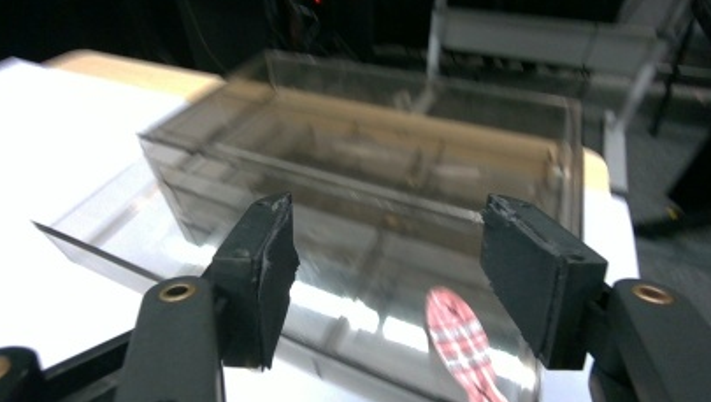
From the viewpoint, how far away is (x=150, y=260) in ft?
0.935

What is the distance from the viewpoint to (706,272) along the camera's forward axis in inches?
39.79

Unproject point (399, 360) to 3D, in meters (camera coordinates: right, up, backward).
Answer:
(0.026, -0.093, -0.222)

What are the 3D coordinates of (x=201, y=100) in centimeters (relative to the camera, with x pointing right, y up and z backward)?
(-10.0, 6.5, -24.6)

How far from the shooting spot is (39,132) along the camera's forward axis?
420 millimetres

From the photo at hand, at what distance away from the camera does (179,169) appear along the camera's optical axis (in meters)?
0.222

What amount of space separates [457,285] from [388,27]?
1841mm

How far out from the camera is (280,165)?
0.631 feet

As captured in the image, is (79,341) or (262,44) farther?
(262,44)

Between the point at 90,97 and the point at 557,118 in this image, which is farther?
the point at 90,97

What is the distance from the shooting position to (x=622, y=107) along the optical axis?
1.385 m

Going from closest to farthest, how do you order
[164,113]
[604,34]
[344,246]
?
[344,246] < [164,113] < [604,34]

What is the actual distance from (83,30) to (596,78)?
2160mm

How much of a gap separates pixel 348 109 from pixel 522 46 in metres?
1.442

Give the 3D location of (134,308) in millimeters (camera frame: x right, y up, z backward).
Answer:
(-148, -72, -254)

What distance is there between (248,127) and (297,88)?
51mm

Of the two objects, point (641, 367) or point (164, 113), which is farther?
point (164, 113)

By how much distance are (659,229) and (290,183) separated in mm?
1237

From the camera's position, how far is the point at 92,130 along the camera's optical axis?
1.375 ft

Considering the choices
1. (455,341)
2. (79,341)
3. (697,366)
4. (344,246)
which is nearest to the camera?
(697,366)

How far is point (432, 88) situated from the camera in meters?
0.264

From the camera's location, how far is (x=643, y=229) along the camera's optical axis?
3.540 feet

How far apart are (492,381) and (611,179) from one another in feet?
4.511
